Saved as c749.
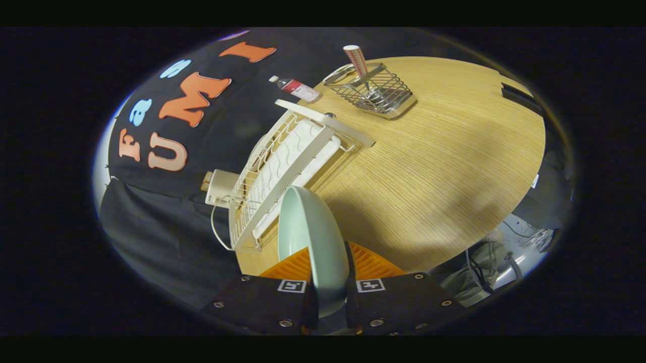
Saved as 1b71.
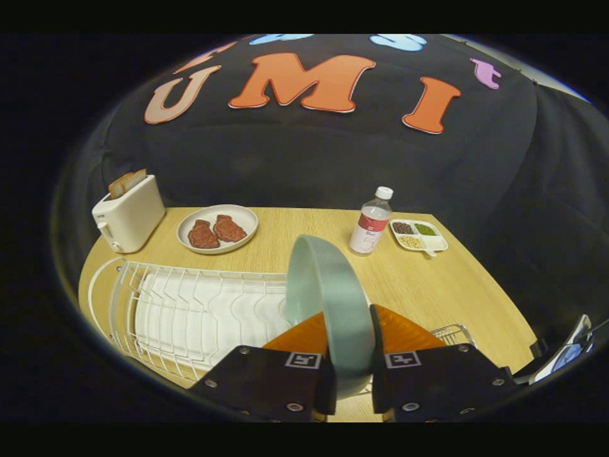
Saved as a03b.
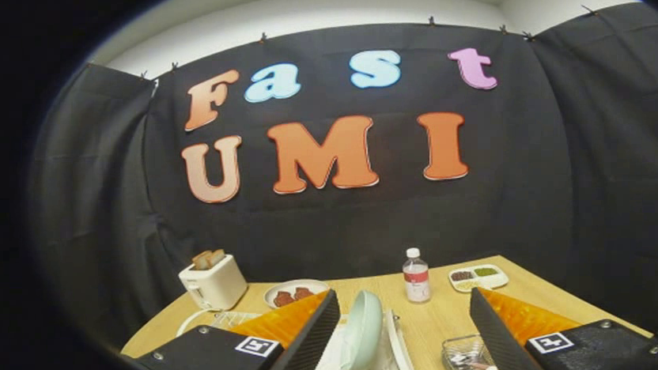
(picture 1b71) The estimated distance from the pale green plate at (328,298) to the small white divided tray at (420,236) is 48.6 centimeters.
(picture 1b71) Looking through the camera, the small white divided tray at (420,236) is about 48.3 centimeters away.
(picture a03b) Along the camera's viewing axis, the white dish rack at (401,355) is 24.4 centimeters out.
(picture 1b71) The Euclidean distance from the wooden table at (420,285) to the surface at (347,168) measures 38.8 centimeters.
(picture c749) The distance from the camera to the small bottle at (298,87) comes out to 40.0 centimeters.
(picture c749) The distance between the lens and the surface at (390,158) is 20.4 centimeters.
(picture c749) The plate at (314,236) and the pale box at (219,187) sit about 59.2 centimeters from each other.
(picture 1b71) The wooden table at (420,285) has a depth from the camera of 35.8 centimeters.
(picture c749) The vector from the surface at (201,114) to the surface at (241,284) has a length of 79.1 centimeters.
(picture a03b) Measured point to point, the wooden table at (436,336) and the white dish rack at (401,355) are 21.1 centimeters apart.
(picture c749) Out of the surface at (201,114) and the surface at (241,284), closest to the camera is the surface at (241,284).
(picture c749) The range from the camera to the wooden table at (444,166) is 14.9 centimeters.
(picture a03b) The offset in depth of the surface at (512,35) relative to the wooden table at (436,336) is 28.9 centimeters.
